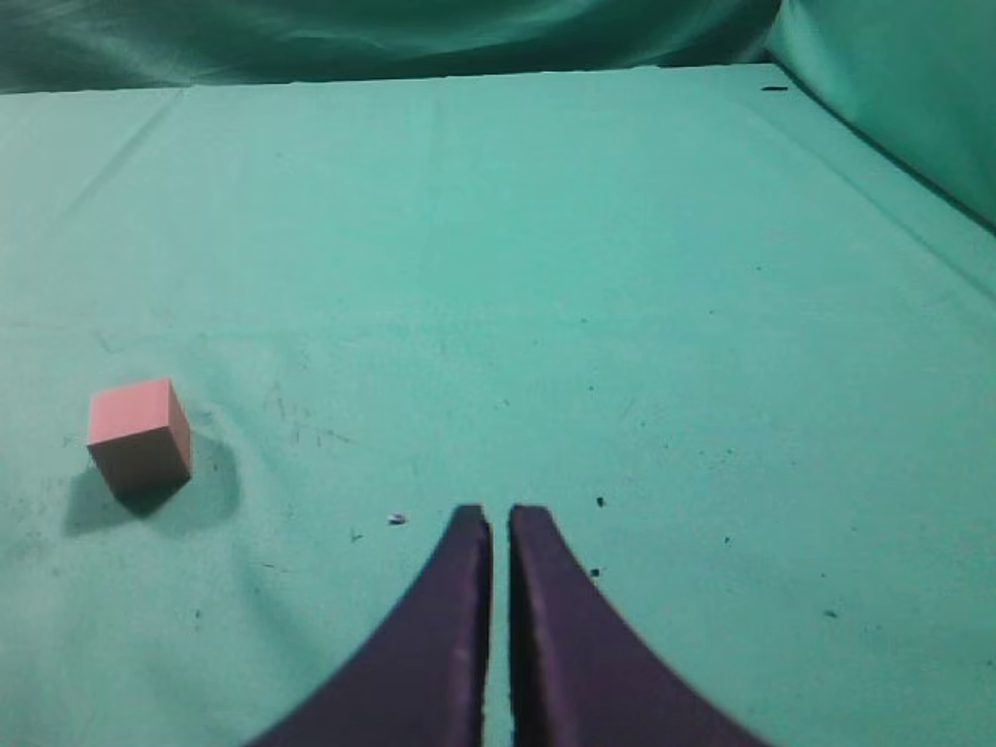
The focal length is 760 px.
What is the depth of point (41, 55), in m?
0.716
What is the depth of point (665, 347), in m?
0.384
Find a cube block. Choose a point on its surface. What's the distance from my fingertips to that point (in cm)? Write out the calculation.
Where the fingertips would meet: pixel (494, 505), depth ≈ 12.1 cm
Cube block: pixel (140, 428), depth ≈ 30.2 cm
Ahead = object depth - fingertip depth = 30.2 - 12.1 = 18.1 cm
Right of the fingertips ≈ -14.0 cm
Down from the fingertips ≈ 0.7 cm
Distance = sqrt(ahead^2 + right^2 + down^2) = sqrt(18.1^2 + (-14.0)^2 + 0.7^2) = 22.9 cm
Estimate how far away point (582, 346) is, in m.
0.388
